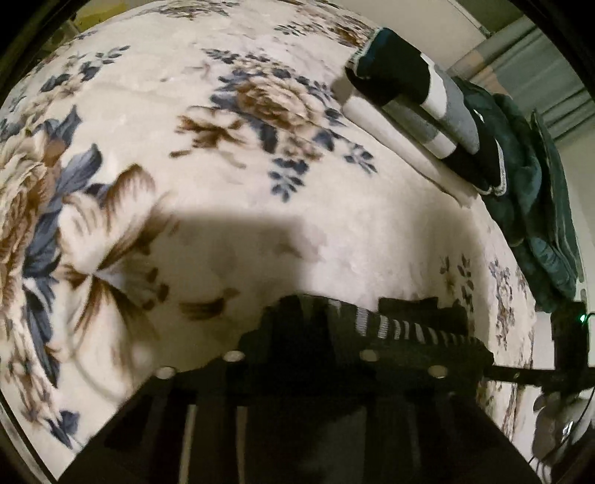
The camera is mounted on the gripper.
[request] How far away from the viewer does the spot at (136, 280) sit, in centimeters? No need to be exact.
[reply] 10 cm.
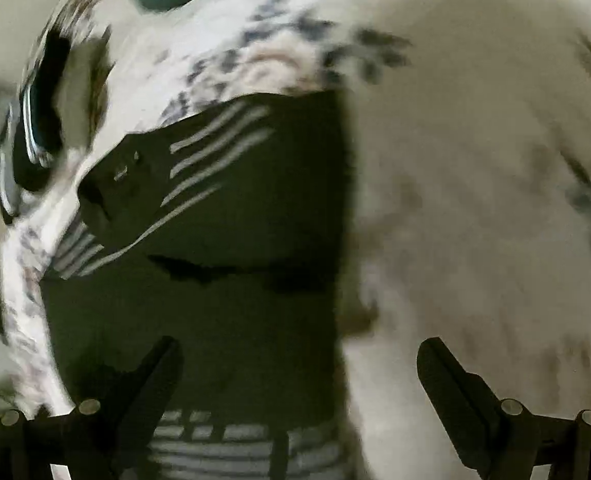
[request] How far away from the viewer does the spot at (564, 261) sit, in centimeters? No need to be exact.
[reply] 13 cm.
